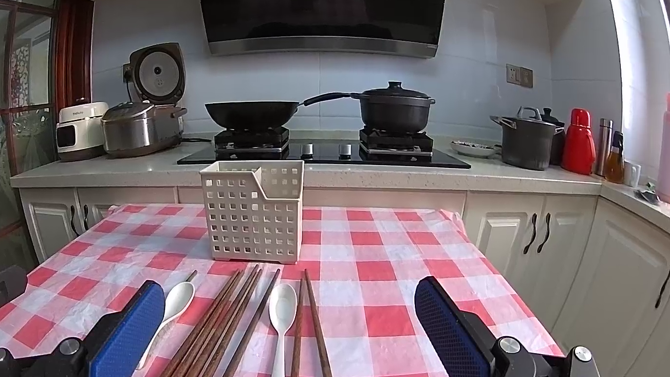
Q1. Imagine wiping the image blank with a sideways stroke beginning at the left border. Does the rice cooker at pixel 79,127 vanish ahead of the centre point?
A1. yes

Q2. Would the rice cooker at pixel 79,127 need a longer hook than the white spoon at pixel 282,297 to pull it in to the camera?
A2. yes

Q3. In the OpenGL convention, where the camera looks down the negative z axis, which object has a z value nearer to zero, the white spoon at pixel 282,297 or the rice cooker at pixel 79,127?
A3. the white spoon

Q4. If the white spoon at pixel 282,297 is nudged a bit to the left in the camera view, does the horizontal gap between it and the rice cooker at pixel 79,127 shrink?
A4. yes

